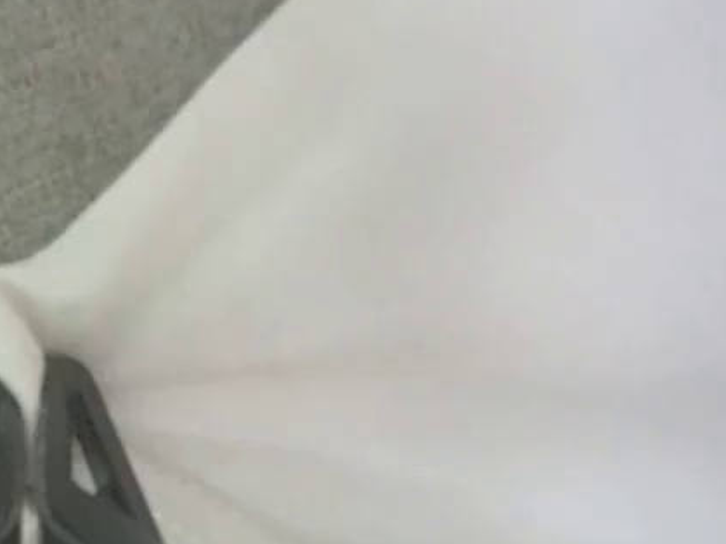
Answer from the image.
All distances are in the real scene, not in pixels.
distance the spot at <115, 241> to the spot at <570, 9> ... 63 mm
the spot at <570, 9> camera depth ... 119 mm
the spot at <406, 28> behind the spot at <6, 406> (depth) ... 25 mm
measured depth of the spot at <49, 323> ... 91 mm
